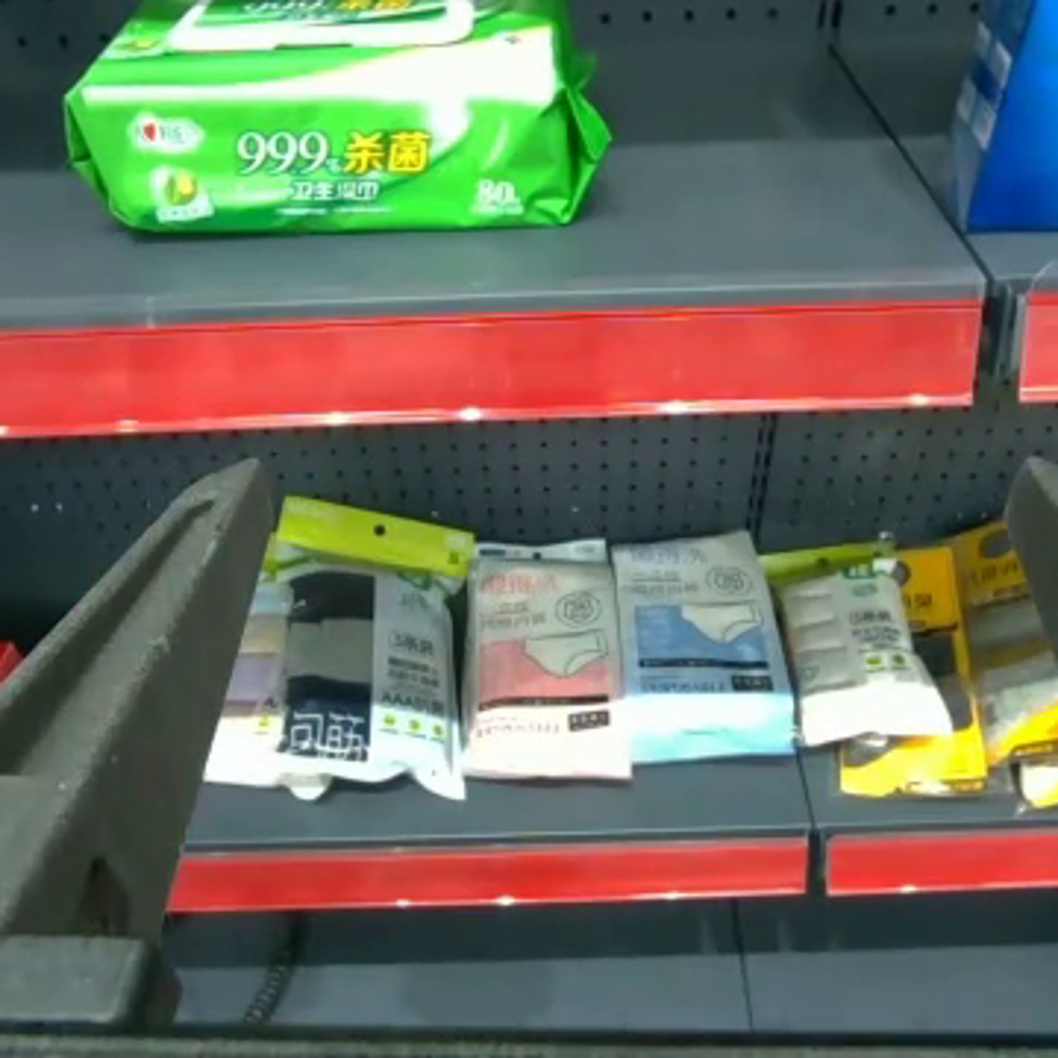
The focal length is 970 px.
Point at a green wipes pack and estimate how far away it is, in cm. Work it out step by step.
Location: (336, 124)
Edge pixels: (66, 116), (601, 116)
Apparent span = 601 − 66 = 535 px
Actual span ≈ 20.3 cm
Depth = focal length × actual span ÷ apparent span = 970 × 20.3 ÷ 535 = 36.8 cm
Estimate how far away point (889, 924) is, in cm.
98.1
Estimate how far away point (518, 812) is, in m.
0.674
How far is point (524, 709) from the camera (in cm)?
69.6
